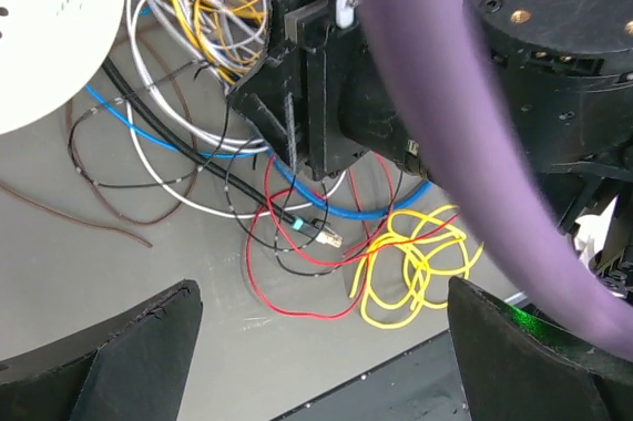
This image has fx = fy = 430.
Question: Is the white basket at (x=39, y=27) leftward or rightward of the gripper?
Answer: The answer is left.

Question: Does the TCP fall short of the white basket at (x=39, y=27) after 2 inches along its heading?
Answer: yes

